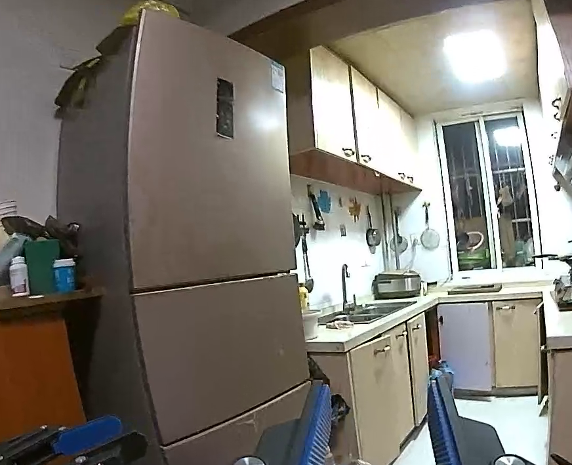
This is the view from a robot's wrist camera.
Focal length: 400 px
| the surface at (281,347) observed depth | 1.14 m |
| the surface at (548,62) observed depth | 1.50 m |
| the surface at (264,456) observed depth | 0.08 m |
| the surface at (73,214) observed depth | 1.12 m |
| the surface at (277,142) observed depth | 1.24 m |
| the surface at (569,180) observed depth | 2.08 m |
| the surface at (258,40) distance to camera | 1.61 m |
